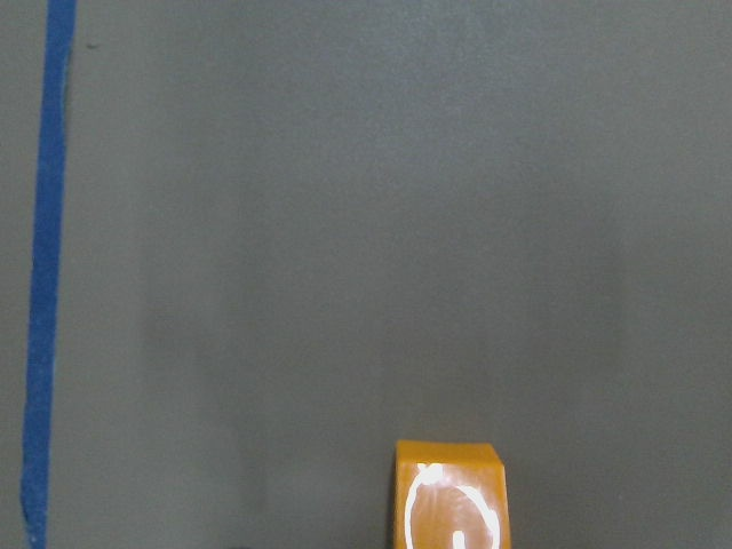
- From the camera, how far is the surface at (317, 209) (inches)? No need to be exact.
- 7 inches from the camera.
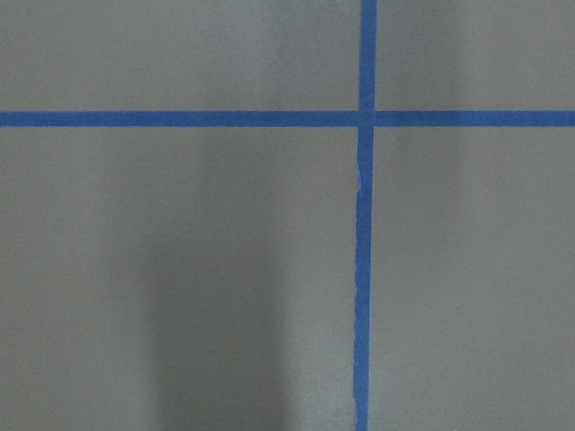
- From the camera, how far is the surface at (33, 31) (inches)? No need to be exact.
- 12 inches from the camera.
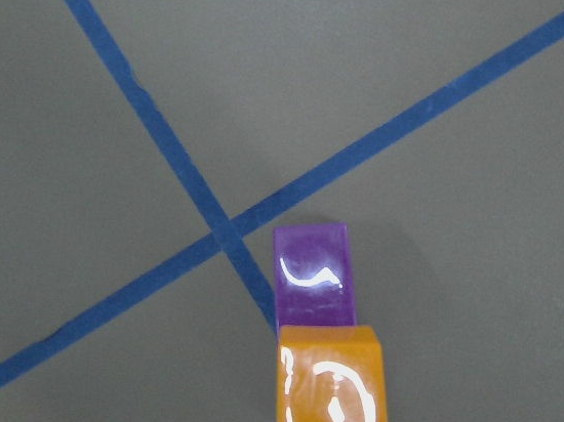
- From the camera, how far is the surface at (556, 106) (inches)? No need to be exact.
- 8 inches from the camera.
